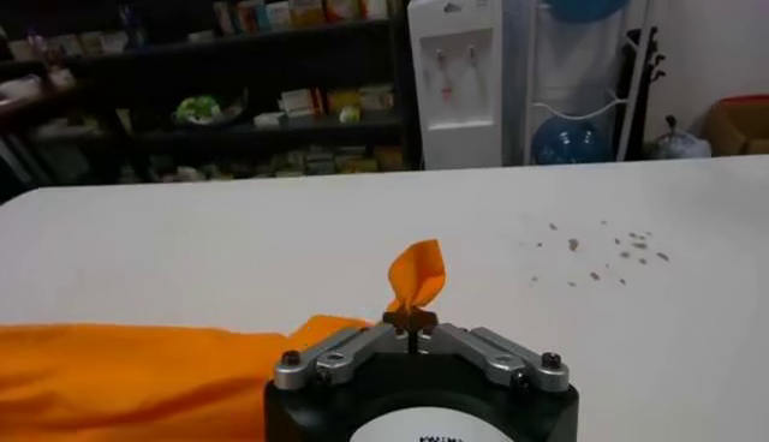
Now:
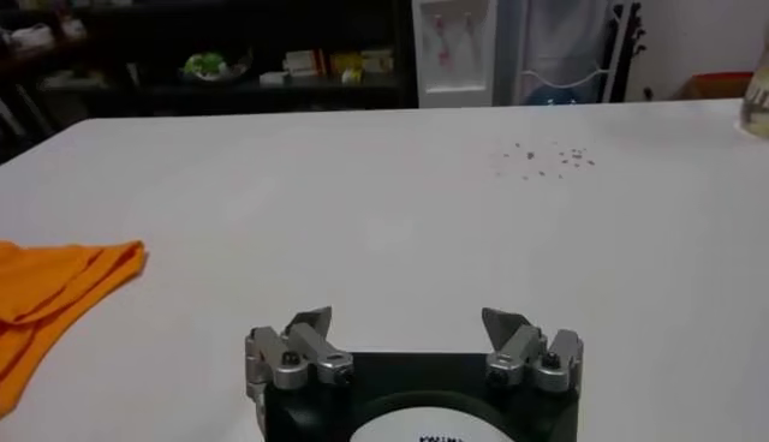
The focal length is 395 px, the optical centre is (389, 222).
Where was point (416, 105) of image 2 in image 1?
[420, 145]
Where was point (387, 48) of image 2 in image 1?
[386, 84]
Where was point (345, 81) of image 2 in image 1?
[343, 120]
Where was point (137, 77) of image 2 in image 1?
[130, 123]
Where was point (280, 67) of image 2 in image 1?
[276, 108]
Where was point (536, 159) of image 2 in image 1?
[582, 251]
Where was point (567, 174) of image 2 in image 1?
[632, 279]
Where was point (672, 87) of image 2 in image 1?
[697, 111]
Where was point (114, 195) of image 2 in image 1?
[24, 306]
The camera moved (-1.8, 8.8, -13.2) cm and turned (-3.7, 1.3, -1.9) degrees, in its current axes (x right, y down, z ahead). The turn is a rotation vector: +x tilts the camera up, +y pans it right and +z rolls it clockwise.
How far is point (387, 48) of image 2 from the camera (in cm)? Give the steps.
Match in image 1: (386, 84)
Lens distortion: small
Corrected for the turn = (386, 84) rotated by (3.7, -1.3, 1.9) degrees = (382, 54)
Parallax in y = 54 - 48 = 6 px, too small to triangulate
Depth by eye ≈ 180.9 cm
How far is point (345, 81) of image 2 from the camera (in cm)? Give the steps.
Match in image 1: (343, 120)
Lens distortion: small
Corrected for the turn = (343, 120) rotated by (3.7, -1.3, 1.9) degrees = (337, 90)
Parallax in y = 90 - 81 = 9 px, too small to triangulate
Depth by eye ≈ 174.2 cm
